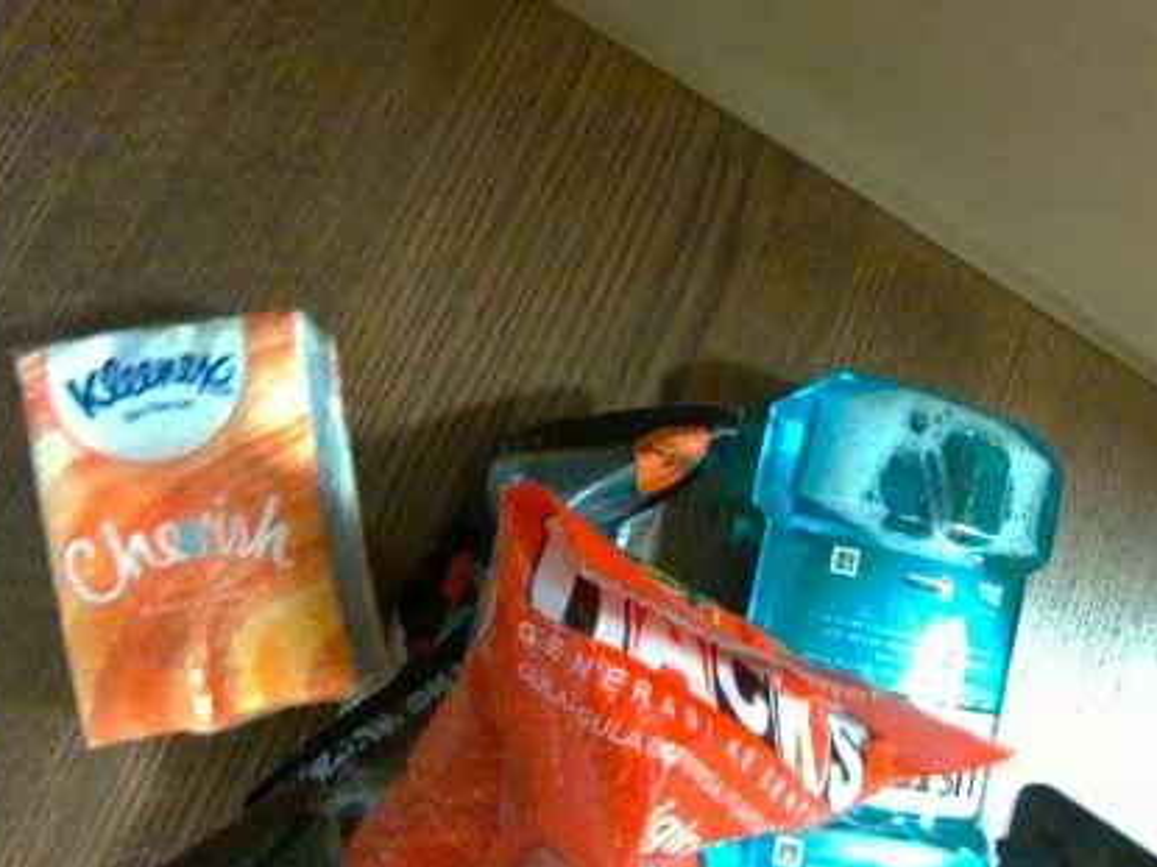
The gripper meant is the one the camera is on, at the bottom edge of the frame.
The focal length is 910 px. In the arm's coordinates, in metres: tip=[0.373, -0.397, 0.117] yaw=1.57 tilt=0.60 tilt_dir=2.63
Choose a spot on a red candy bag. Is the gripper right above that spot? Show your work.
Red candy bag: at (634, 740)
Going straight down, the gripper lands at: (600, 775)
Gap right in the image ≈ 0.005 m
Gap up in the image ≈ 0.005 m
Image right, in the arm's axes = (cos(yaw), sin(yaw)) = (cos(1.57), sin(1.57)) = (0.001, 1.000)
Image up, in the arm's axes = (-sin(yaw), cos(yaw)) = (-1.000, 0.001)
Move = gap right × image right + gap up × image up = 0.005 × (0.001, 1.000) + 0.005 × (-1.000, 0.001) = (-0.005, 0.005) m
Target = tip + move = (0.373, -0.397) + (-0.005, 0.005) = (0.368, -0.392) m
Length of the move = √((-0.005)² + 0.005²) = 0.007 m
Lined up (within 0.02 m)? 0.007 < 0.02, so yes
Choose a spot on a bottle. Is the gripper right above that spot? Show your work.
Bottle: at (907, 486)
Going straight down, the gripper lands at: (600, 775)
Gap right in the image ≈ 0.086 m
Gap up in the image ≈ 0.048 m
Image right, in the arm's axes = (cos(yaw), sin(yaw)) = (cos(1.57), sin(1.57)) = (0.001, 1.000)
Image up, in the arm's axes = (-sin(yaw), cos(yaw)) = (-1.000, 0.001)
Move = gap right × image right + gap up × image up = 0.086 × (0.001, 1.000) + 0.048 × (-1.000, 0.001) = (-0.048, 0.086) m
Target = tip + move = (0.373, -0.397) + (-0.048, 0.086) = (0.325, -0.311) m
Length of the move = √((-0.048)² + 0.086²) = 0.098 m
Lined up (within 0.02 m)? 0.098 ≥ 0.02, so no
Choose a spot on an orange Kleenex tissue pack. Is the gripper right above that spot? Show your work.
Orange Kleenex tissue pack: at (182, 413)
Going straight down, the gripper lands at: (600, 775)
Gap right in the image ≈ -0.061 m
Gap up in the image ≈ 0.054 m
Image right, in the arm's axes = (cos(yaw), sin(yaw)) = (cos(1.57), sin(1.57)) = (0.001, 1.000)
Image up, in the arm's axes = (-sin(yaw), cos(yaw)) = (-1.000, 0.001)
Move = gap right × image right + gap up × image up = -0.061 × (0.001, 1.000) + 0.054 × (-1.000, 0.001) = (-0.054, -0.061) m
Target = tip + move = (0.373, -0.397) + (-0.054, -0.061) = (0.319, -0.458) m
Length of the move = √((-0.054)² + (-0.061)²) = 0.081 m
Lined up (within 0.02 m)? 0.081 ≥ 0.02, so no
